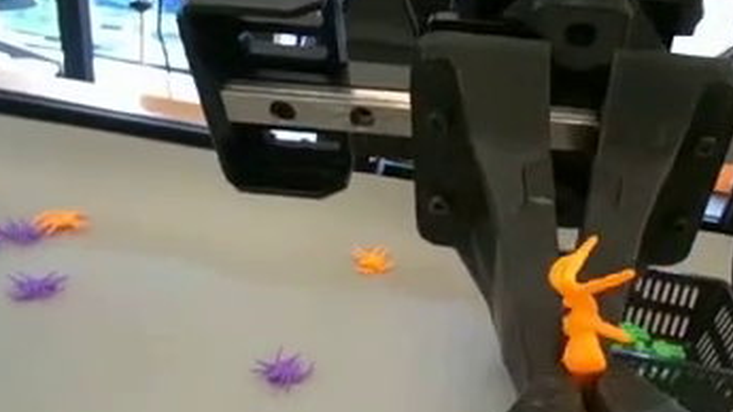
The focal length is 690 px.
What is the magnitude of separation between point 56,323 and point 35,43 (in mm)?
2775

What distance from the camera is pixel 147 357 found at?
16.09 inches

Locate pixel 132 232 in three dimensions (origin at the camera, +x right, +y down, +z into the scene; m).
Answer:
(-0.162, 0.021, 0.527)

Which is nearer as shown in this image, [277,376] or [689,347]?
[277,376]

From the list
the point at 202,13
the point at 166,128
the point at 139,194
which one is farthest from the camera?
the point at 166,128

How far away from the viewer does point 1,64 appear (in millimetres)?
2875

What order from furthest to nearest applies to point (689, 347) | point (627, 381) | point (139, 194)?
point (139, 194), point (689, 347), point (627, 381)

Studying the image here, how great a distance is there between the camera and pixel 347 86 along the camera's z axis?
17.7 centimetres

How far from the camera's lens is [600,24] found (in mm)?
153

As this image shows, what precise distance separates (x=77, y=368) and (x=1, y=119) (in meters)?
0.304

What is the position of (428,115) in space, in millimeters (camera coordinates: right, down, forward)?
(15, -20, 160)

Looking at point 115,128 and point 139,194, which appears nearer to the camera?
point 139,194

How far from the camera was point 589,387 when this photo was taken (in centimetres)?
9.0

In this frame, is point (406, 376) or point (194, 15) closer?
point (194, 15)

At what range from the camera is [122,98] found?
0.705m

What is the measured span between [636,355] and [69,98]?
0.551m

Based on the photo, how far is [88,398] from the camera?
0.376m

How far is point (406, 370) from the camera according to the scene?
41.7 cm

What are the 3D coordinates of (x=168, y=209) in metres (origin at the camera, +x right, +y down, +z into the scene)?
(-0.146, 0.004, 0.560)

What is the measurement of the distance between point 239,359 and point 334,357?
0.055 metres

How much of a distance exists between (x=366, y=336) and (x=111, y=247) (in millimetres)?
190

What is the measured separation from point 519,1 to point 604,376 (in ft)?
0.341

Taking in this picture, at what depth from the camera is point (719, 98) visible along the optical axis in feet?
0.457
